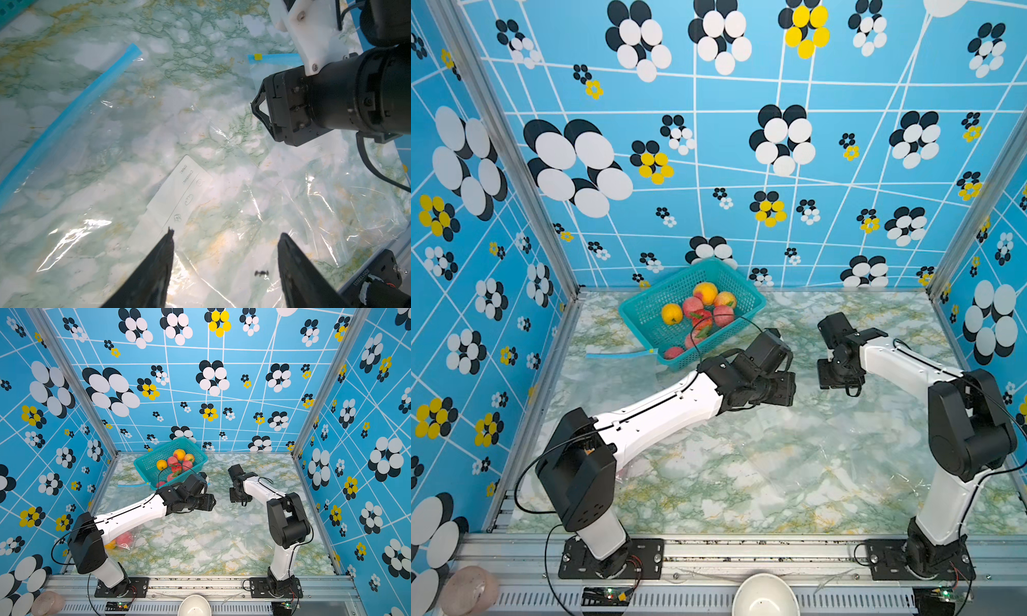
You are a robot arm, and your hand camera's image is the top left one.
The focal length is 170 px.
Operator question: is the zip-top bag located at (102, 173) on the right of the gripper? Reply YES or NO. NO
